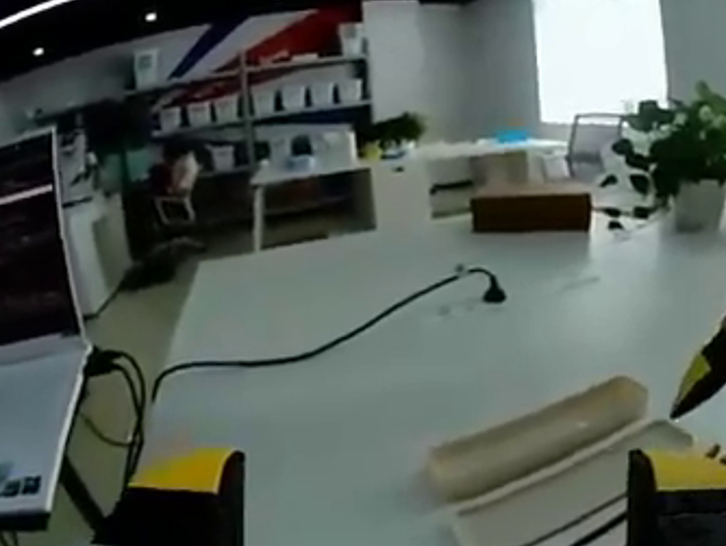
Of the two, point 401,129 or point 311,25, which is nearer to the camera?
point 401,129

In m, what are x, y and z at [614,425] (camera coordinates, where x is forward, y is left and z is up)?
(0.391, -0.242, -0.157)

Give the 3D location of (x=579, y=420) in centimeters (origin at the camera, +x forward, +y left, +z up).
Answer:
(40.5, -20.8, -15.1)

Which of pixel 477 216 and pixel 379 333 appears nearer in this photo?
pixel 379 333

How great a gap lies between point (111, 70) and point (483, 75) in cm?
484.4

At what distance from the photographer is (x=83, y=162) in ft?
12.215

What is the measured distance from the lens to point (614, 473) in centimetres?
33.6

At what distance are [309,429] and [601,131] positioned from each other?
2740 millimetres

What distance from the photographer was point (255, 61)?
17.014ft

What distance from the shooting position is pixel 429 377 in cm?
55.6

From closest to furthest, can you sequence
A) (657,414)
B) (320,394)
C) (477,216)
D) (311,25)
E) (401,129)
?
(657,414)
(320,394)
(477,216)
(401,129)
(311,25)

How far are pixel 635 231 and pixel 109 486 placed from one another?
2.086 metres

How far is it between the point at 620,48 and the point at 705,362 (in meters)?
3.764

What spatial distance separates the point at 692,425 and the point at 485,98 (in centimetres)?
553.9

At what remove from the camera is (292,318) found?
789 mm

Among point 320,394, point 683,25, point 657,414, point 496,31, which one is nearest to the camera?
point 657,414

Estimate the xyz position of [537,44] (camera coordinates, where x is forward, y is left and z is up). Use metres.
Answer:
(4.027, -1.703, 2.338)

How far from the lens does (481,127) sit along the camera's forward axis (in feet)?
17.891

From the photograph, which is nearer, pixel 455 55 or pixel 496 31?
pixel 496 31

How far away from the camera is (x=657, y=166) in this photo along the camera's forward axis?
0.914 m

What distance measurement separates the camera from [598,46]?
3.198 metres

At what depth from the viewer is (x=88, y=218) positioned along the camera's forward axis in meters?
3.363

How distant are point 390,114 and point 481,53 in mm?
1396
